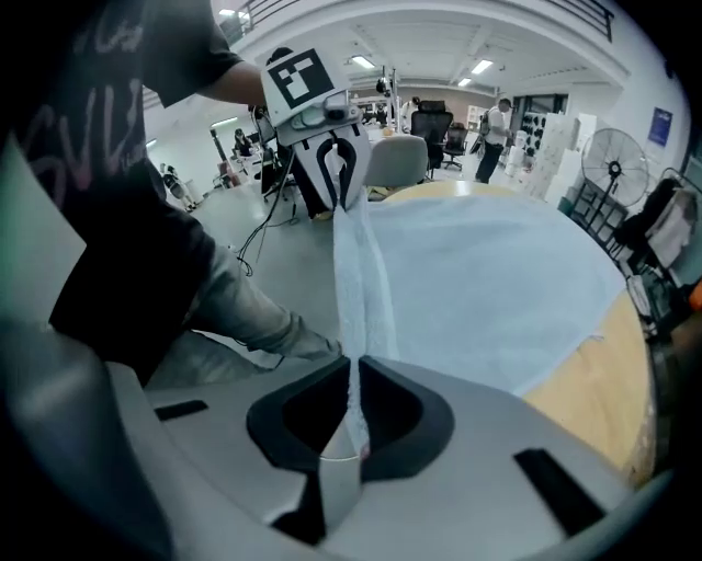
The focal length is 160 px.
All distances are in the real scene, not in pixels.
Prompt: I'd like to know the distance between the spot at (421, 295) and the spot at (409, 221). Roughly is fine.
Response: 110 millimetres

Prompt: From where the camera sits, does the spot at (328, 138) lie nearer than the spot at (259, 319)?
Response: yes

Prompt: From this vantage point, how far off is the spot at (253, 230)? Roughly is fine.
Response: 1805 millimetres

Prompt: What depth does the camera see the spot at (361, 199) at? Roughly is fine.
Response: 214 millimetres

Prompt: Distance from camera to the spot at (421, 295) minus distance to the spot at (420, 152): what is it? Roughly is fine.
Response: -502 millimetres

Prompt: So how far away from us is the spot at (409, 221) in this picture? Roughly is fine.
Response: 214 millimetres

